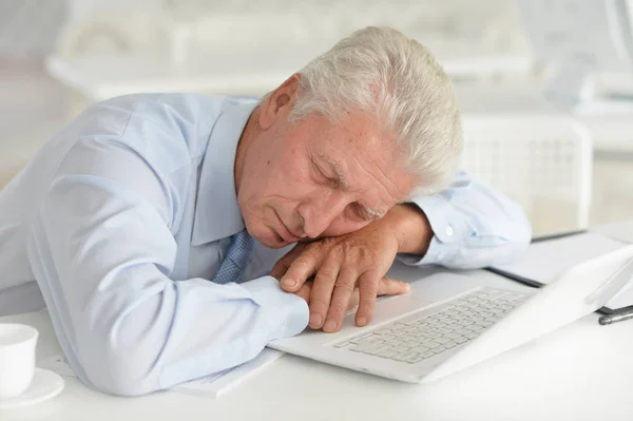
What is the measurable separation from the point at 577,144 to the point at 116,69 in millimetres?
1773

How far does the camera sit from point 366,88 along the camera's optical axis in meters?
1.28

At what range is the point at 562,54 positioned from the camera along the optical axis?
2.83 meters

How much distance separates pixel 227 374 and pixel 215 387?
6 centimetres

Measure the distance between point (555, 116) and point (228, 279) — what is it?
53.3 inches

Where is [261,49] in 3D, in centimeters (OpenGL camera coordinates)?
(-29, 85, -463)

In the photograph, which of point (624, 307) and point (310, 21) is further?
point (310, 21)

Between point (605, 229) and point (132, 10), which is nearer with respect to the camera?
point (605, 229)

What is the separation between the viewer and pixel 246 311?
1182 mm

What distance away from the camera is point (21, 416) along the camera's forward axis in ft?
3.16

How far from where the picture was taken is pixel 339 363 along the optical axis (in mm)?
1109

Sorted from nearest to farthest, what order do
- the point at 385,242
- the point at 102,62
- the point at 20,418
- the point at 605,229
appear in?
1. the point at 20,418
2. the point at 385,242
3. the point at 605,229
4. the point at 102,62

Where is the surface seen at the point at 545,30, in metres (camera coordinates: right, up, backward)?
(0.73, 0.58, -2.81)

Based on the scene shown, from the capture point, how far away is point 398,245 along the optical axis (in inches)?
60.2

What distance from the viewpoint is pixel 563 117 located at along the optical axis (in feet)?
8.17

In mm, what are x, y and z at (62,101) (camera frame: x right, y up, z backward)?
(-1819, 779, -6293)

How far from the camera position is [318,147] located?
1301 millimetres

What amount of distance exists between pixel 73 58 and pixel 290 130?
2838mm

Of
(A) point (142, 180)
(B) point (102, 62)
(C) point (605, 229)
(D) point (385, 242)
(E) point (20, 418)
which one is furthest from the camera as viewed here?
(B) point (102, 62)

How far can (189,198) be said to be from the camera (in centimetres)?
140

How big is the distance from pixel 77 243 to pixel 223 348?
0.75 ft

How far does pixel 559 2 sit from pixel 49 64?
2131 millimetres

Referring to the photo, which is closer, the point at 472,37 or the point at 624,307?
the point at 624,307
